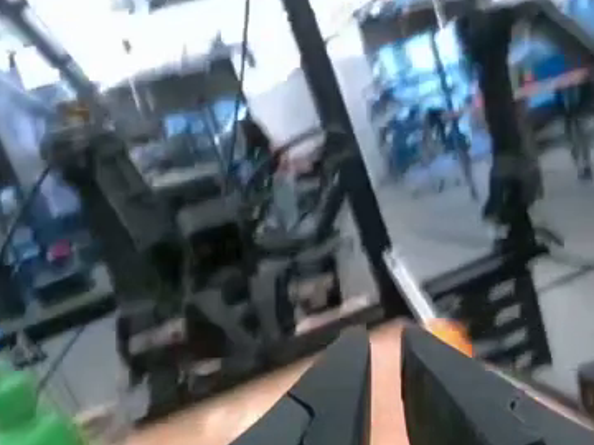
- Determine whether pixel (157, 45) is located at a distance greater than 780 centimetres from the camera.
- No
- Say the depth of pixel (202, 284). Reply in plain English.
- From where the picture was taken, pixel (202, 284) is about 43.6 centimetres away.
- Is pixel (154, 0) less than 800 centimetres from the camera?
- Yes
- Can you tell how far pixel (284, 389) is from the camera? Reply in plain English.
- Looking through the camera, pixel (284, 389) is about 71.7 centimetres away.
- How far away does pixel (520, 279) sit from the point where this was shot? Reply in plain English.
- Pixel (520, 279) appears at a camera distance of 87.2 centimetres.
